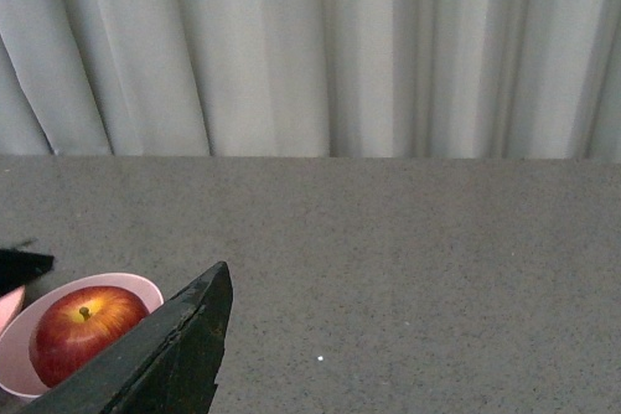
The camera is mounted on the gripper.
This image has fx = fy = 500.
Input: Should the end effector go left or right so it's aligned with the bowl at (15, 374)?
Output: Left.
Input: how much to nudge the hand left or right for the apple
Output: It's 8.7 in to the left.
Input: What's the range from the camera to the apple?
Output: Around 13.5 in.
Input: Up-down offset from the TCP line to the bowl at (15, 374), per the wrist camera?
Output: A correction of 10.2 in down.
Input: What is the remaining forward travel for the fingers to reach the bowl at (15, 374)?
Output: Looks like 6.6 in.
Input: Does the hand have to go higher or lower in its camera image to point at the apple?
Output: Down, as the camera sees it.
